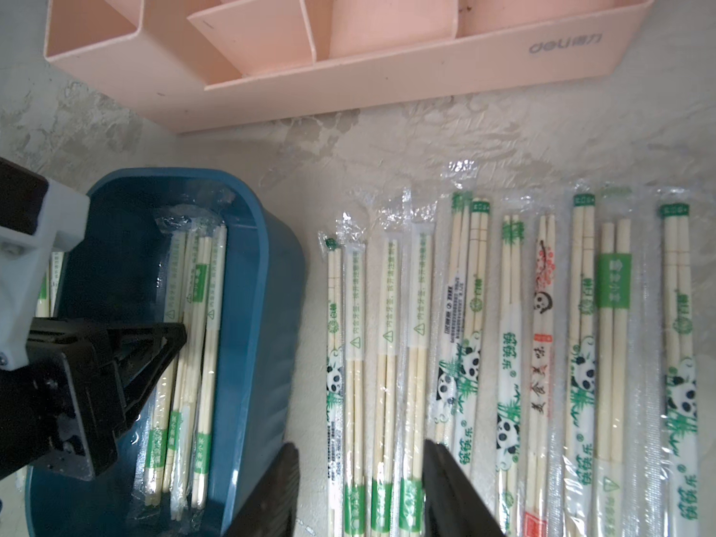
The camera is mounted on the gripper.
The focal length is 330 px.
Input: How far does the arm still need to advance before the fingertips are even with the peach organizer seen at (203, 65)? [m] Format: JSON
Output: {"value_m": 0.19}
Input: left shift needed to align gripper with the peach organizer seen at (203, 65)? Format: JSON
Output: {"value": true}
